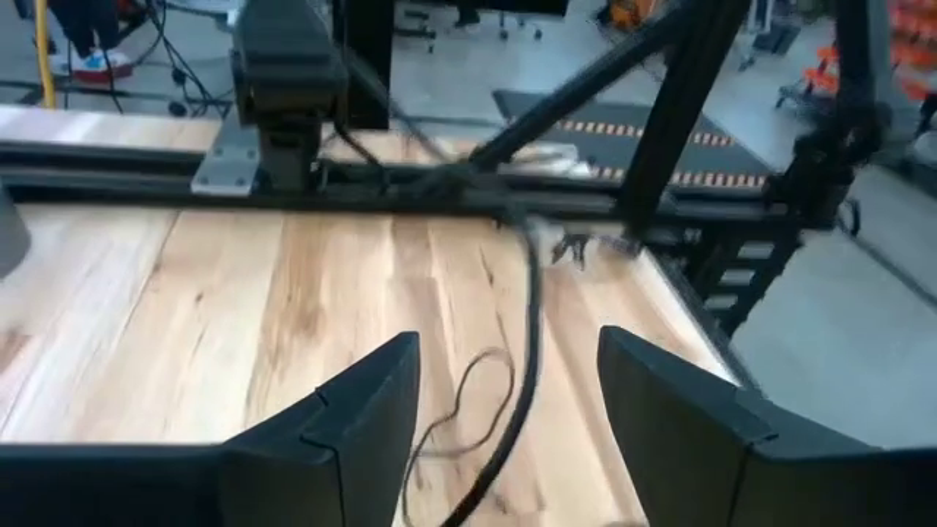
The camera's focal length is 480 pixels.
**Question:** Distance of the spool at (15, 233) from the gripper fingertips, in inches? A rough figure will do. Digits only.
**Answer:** 17

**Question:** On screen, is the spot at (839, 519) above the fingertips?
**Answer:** no

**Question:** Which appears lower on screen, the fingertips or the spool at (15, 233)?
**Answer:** the fingertips

